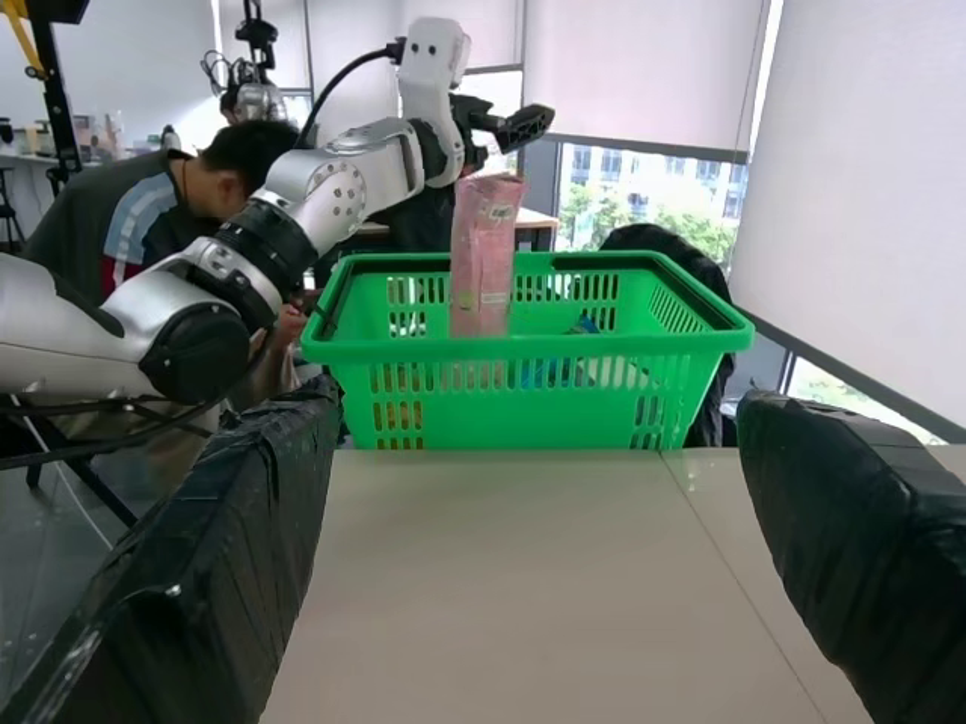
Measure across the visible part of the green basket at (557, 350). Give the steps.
Physical size ≈ 37.0 cm
Opposite edges: (304, 350), (737, 350)
Size in pixels = 737 − 304 = 433 px
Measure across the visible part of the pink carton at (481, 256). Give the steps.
Physical size ≈ 5.6 cm
Opposite edges: (451, 253), (511, 259)
Size in pixels = √((511 − 451)² + (259 − 253)²) = 60 px
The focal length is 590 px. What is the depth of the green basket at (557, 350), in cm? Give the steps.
Distance from the camera = focal length × physical size ÷ size in pixels = 590 × 37.0 ÷ 433 = 50.4 cm
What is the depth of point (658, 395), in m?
0.548
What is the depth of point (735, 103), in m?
1.107
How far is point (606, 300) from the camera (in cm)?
78.1
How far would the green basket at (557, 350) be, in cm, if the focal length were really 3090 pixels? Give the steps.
Distance from the camera = focal length × physical size ÷ size in pixels = 3090 × 37.0 ÷ 433 = 264.0 cm
